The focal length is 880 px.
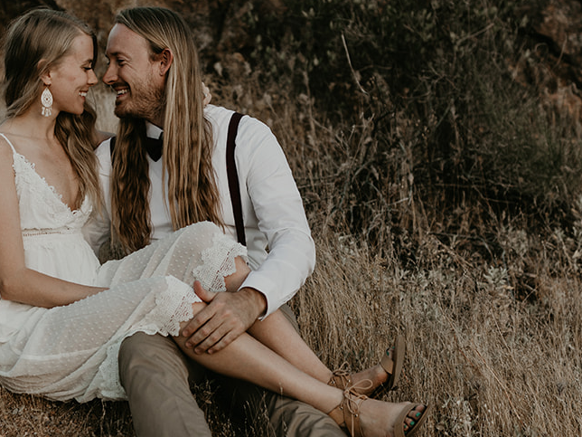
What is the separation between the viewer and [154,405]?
287 cm

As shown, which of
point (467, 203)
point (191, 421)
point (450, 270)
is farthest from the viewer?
point (467, 203)

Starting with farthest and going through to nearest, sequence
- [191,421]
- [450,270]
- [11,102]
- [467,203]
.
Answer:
[467,203] → [450,270] → [11,102] → [191,421]

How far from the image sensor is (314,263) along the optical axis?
3.50 meters

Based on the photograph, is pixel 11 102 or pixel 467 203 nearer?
pixel 11 102

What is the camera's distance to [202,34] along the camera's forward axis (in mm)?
7068

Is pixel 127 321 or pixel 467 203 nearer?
pixel 127 321

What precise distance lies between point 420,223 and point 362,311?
1.37 metres

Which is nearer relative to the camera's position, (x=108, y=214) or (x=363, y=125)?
(x=108, y=214)

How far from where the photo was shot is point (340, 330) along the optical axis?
4.10 meters

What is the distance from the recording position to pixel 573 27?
6618mm

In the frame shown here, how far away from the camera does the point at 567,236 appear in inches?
214

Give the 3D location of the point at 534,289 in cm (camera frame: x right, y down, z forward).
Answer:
(129, 37, 481)

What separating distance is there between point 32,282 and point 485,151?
3.26 metres

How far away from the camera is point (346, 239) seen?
196 inches

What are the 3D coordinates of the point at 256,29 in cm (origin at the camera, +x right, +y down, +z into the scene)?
(-28, -148, 683)

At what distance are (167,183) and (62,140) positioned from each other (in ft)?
1.90

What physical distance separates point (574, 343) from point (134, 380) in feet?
6.95

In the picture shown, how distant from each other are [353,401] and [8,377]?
132cm

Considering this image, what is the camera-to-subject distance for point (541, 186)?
5573mm

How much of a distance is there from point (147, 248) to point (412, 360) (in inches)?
49.0

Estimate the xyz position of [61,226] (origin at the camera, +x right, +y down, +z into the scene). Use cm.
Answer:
(-98, 3, 369)

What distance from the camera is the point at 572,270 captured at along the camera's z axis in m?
4.88
